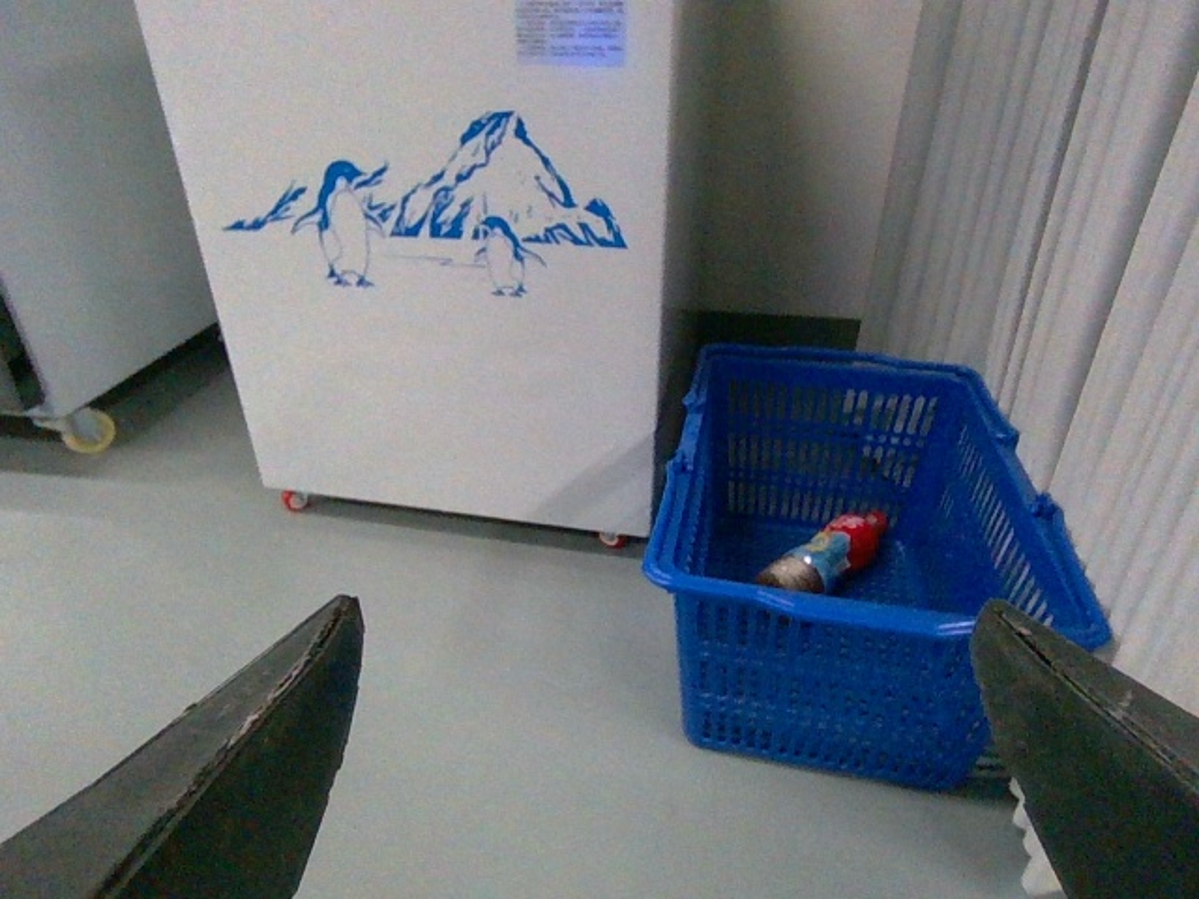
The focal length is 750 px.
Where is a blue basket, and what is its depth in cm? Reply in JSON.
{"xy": [847, 680], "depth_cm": 60.3}
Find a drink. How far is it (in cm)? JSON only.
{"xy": [825, 555], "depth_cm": 84.6}
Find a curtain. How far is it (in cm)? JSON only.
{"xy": [1108, 281], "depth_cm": 53.9}
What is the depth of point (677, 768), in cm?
71.1
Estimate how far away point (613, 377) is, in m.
0.82
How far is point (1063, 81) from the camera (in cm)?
61.0
